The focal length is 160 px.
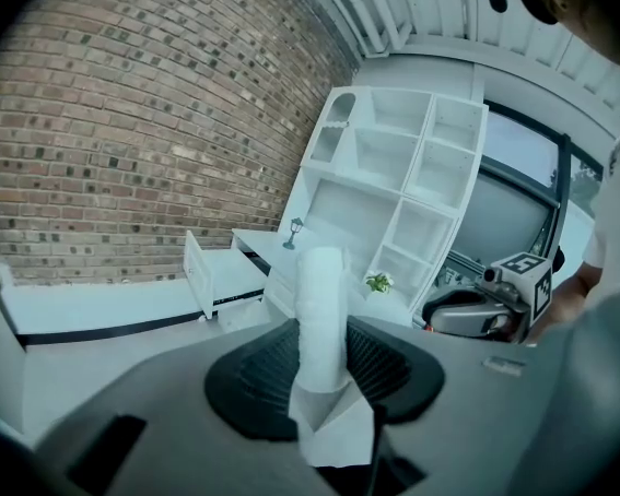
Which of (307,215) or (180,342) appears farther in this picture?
(307,215)

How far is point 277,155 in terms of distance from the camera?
1017 millimetres

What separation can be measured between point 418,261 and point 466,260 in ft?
2.117

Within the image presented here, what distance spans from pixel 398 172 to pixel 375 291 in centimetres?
77.7

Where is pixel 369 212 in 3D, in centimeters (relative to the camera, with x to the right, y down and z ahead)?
(41.2, -24.7, 109.3)

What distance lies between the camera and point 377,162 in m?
0.987

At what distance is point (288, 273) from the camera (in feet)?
2.224

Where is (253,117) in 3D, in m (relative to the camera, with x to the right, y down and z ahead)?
(-0.330, -0.745, 0.761)

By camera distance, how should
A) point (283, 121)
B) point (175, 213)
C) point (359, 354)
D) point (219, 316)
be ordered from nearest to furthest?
point (359, 354) → point (175, 213) → point (283, 121) → point (219, 316)

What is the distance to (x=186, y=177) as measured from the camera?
2.226ft

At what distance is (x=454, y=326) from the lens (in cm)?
13.1

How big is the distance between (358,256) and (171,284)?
124.0 centimetres

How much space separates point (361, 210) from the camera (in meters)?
1.124

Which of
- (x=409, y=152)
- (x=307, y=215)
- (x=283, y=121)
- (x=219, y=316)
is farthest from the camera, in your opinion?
(x=307, y=215)

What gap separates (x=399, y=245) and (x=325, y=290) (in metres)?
1.067

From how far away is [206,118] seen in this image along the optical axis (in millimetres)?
594

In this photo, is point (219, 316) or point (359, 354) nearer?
point (359, 354)

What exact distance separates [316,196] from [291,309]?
0.970m

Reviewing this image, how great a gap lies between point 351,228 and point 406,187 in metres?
0.528

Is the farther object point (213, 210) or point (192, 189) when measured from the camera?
point (213, 210)

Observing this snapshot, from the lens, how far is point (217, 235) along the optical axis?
3.186ft

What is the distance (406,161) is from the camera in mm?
881

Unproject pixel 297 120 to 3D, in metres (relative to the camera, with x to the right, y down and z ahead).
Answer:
(-0.089, -0.898, 0.979)
